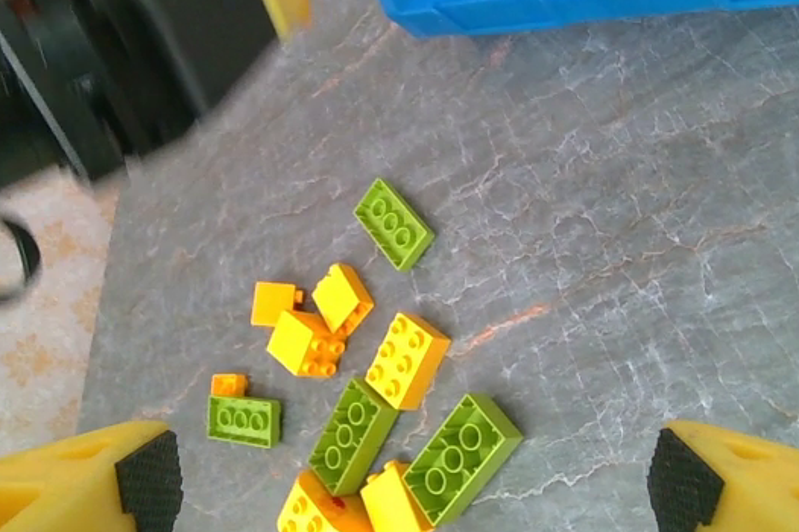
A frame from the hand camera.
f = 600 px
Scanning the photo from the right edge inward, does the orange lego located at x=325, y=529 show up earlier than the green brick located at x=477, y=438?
No.
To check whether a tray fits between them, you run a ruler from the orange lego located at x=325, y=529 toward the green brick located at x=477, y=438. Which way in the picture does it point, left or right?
Right.
